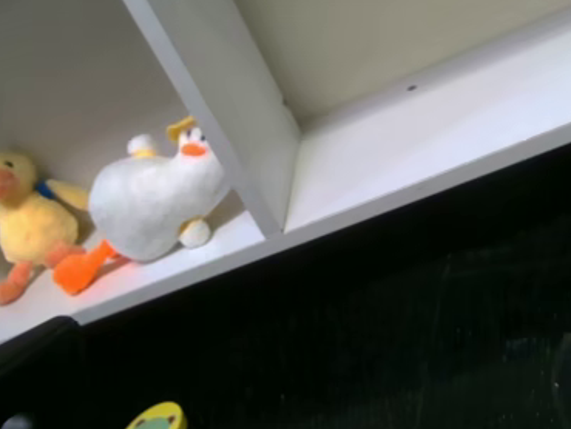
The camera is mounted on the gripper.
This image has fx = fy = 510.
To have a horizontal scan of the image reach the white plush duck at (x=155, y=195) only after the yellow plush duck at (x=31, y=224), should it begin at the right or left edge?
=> Left
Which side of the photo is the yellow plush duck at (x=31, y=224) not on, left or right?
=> Right
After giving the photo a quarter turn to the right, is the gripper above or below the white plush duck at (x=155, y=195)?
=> Below
